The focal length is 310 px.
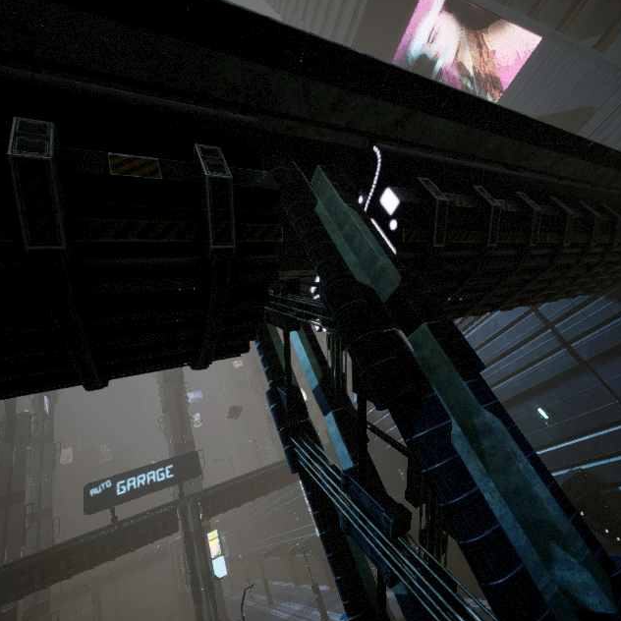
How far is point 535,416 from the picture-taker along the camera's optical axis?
1448 cm

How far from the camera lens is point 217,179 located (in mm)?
2891

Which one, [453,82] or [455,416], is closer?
[455,416]

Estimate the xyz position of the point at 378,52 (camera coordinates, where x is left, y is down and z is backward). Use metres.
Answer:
(-7.25, -27.41, -33.29)

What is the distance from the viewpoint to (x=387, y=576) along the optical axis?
10.0 feet

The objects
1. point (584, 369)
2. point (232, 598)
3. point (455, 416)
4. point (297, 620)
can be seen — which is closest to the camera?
point (455, 416)

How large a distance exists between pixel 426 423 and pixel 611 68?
2826 cm

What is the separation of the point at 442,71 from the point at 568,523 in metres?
58.9

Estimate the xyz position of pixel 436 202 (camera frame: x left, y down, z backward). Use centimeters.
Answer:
(-176, -150, -438)

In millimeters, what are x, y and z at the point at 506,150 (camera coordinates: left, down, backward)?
(-3947, -3217, -6309)

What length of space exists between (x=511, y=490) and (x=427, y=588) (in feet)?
3.53

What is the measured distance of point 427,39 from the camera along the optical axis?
47.0 m

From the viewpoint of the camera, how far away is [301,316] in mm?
4063

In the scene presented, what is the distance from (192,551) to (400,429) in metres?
29.8

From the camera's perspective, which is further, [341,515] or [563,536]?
[341,515]

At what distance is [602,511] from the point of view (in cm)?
1195

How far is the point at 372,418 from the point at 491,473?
902 inches

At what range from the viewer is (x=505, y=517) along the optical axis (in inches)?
92.1

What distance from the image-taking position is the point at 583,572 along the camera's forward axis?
2332 mm

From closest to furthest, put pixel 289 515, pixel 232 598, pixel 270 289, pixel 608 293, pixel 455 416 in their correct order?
pixel 455 416 → pixel 270 289 → pixel 608 293 → pixel 289 515 → pixel 232 598

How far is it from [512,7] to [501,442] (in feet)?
126

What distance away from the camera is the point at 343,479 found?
3.57m

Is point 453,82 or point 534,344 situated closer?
point 534,344
